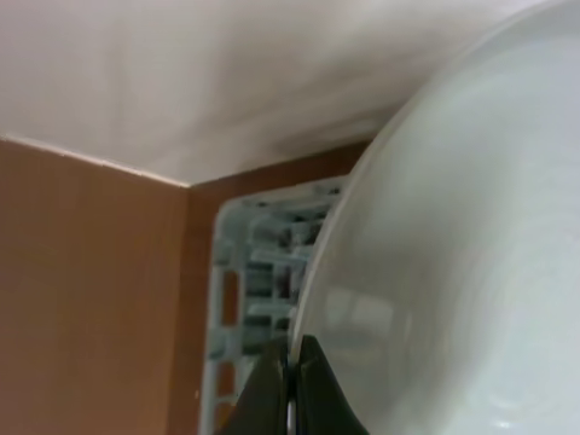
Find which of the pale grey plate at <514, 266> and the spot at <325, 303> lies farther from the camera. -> The pale grey plate at <514, 266>.
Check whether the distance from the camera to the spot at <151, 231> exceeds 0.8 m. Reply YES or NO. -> NO.
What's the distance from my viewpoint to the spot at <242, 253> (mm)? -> 449 mm.
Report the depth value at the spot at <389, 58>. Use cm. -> 29.0 cm.
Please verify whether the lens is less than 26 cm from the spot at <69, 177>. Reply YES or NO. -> NO.
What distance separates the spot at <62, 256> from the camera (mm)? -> 520 mm.
